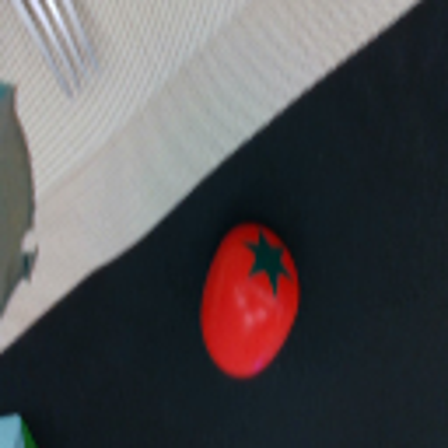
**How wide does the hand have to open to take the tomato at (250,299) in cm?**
4.8

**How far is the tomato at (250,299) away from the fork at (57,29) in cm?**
12.0

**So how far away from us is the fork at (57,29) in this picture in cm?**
17.0

